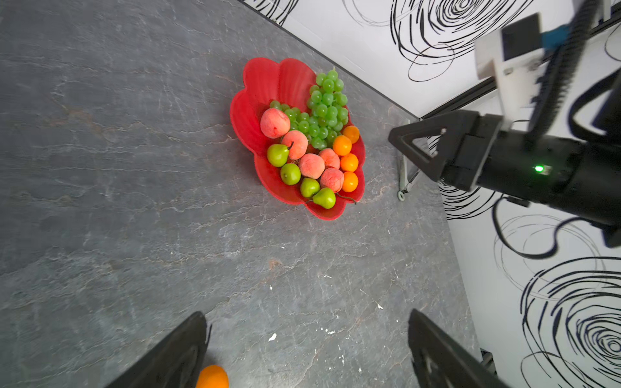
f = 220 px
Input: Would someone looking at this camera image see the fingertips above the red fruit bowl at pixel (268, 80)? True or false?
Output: false
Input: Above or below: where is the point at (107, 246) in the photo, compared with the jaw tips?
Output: above
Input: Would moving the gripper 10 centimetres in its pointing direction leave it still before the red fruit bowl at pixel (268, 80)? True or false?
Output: true
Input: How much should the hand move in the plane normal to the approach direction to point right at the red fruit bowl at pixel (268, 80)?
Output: left 6.0 centimetres, up 8.6 centimetres
